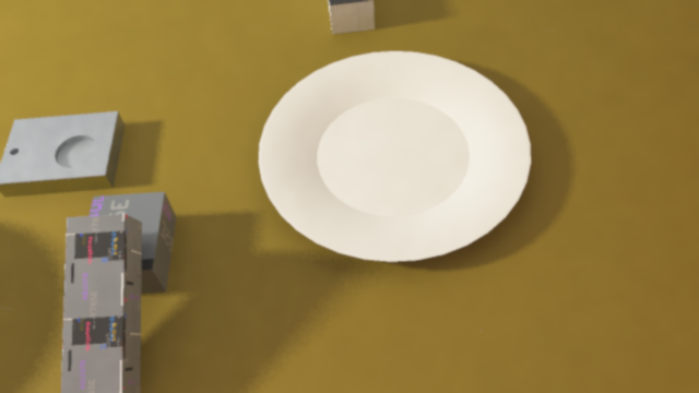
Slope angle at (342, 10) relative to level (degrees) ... 90
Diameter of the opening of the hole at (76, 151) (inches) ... 1.4
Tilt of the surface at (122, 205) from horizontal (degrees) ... 0
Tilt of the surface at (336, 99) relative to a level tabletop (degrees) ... 19
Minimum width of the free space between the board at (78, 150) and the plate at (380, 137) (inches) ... 5.0
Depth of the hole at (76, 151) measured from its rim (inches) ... 0.2
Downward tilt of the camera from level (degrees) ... 54
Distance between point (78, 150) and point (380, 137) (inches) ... 10.3
